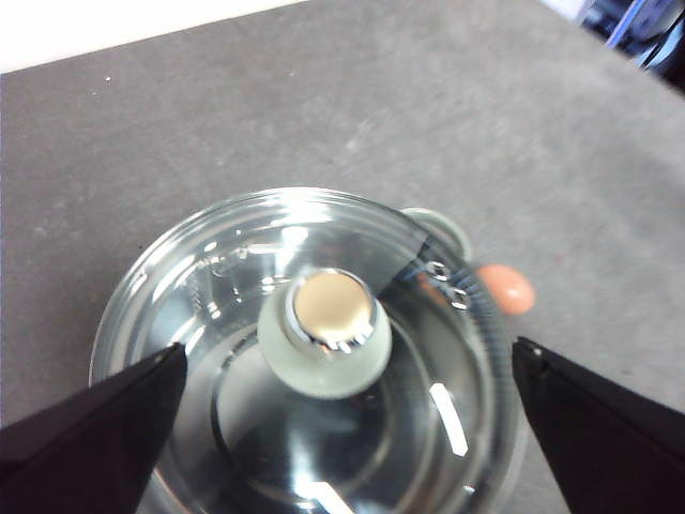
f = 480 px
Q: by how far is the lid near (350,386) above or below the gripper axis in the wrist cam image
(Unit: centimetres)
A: Down 7.2 cm.
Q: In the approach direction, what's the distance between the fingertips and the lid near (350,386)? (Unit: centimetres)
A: About 8.8 cm.
